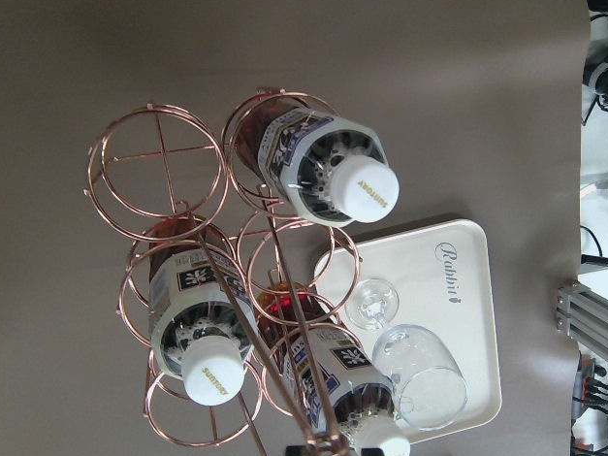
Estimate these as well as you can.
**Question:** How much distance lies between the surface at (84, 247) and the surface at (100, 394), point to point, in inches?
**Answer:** 7.6 in.

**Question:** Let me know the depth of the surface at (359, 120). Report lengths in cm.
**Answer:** 51.7 cm.

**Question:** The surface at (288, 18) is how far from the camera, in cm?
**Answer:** 48.0 cm.

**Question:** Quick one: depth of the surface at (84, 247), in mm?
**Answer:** 514 mm.

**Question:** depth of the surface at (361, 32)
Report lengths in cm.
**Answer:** 49.2 cm.

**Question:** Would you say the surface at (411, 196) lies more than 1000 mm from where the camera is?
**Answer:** No.

